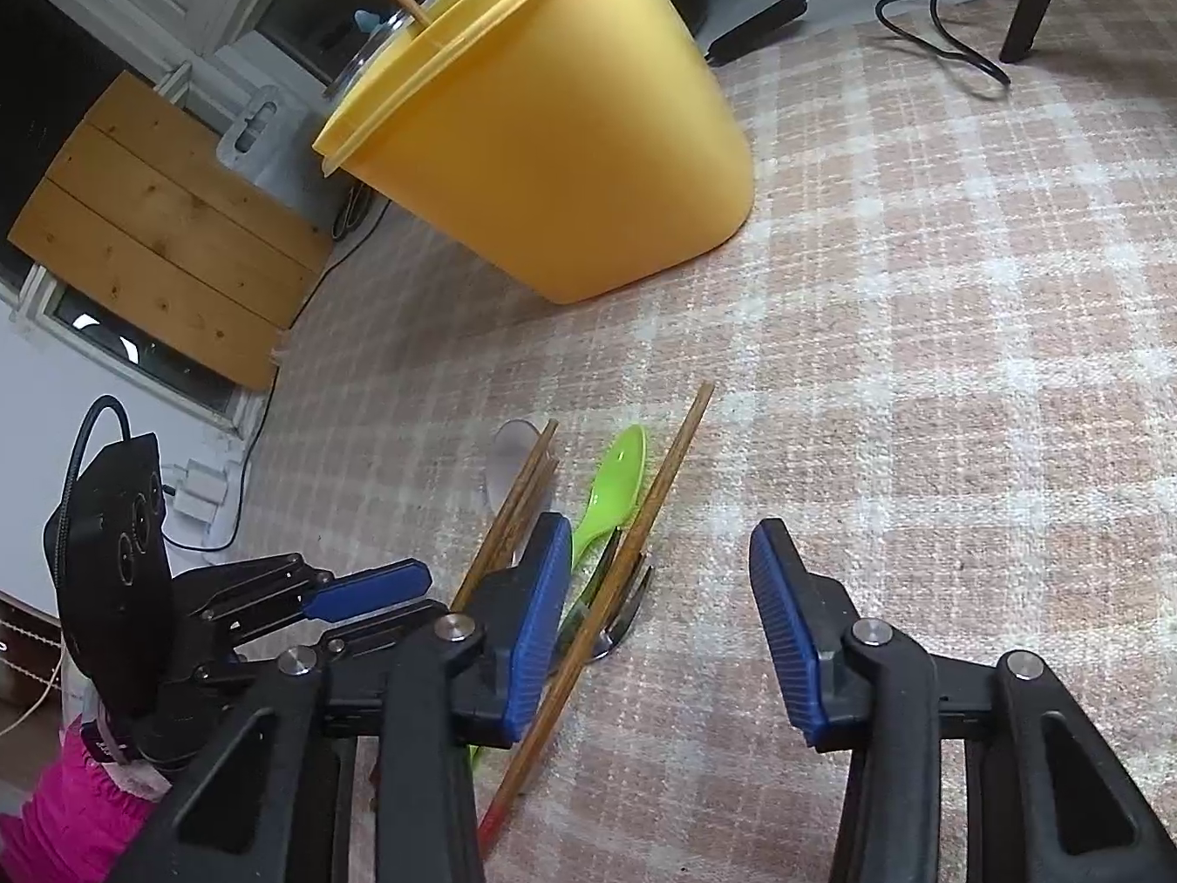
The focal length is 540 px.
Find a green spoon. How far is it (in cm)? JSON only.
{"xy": [615, 486], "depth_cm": 19.2}
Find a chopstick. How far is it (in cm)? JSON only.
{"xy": [625, 561], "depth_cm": 16.0}
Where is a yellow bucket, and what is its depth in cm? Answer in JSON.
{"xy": [557, 124], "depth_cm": 15.8}
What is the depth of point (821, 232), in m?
0.197
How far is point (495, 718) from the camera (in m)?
0.061
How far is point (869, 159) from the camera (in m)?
0.198
